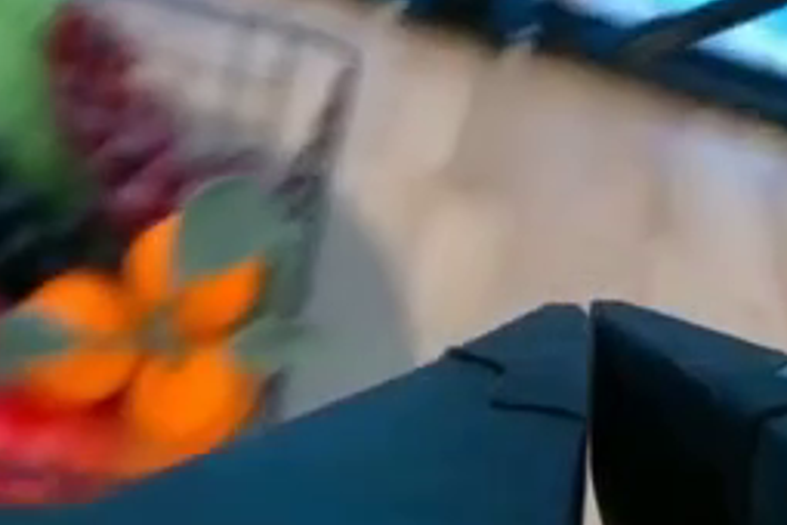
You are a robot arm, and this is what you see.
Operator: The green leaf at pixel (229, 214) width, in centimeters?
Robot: The green leaf at pixel (229, 214): about 3.8 centimeters.
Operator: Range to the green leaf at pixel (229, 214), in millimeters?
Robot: It's roughly 357 millimeters from the lens.
